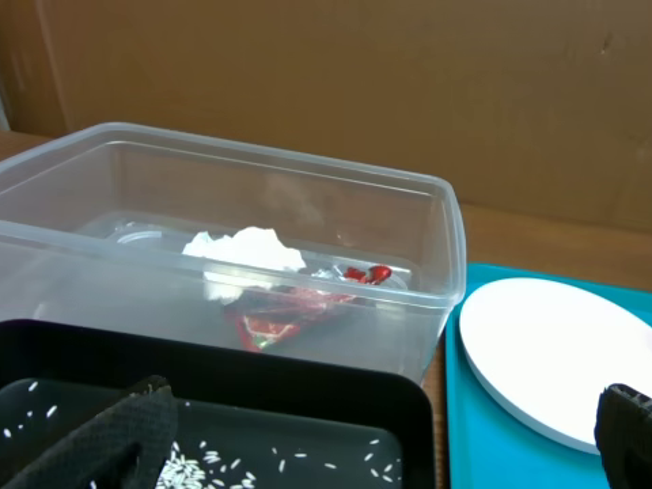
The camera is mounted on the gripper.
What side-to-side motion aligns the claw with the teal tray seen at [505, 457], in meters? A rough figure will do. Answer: 0.08m right
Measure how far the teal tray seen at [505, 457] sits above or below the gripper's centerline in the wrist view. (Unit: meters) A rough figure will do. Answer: 0.17m down
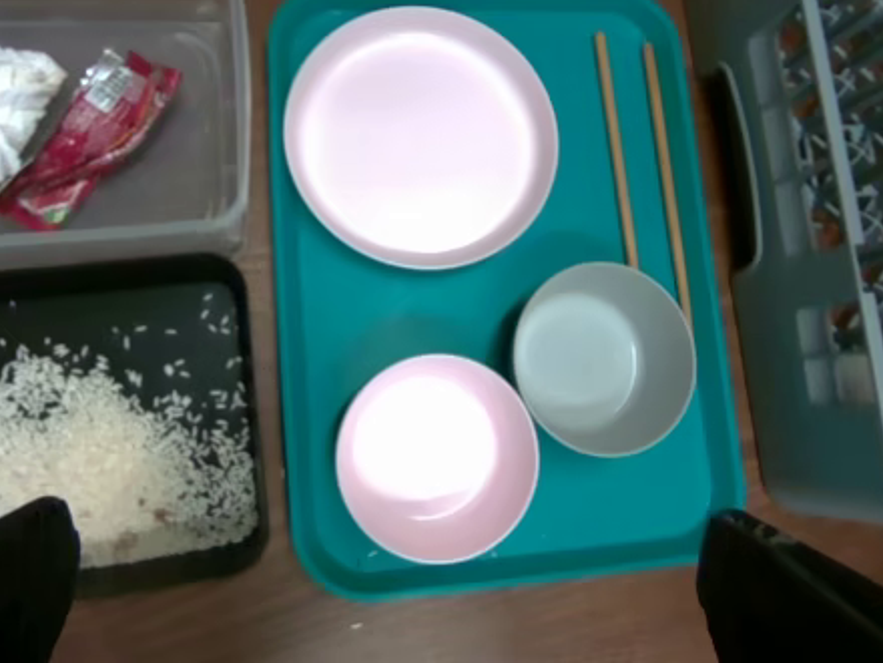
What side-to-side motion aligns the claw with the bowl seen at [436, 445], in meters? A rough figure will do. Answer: 0.03m right
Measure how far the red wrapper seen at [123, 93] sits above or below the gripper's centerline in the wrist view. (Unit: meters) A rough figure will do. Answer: 0.01m up
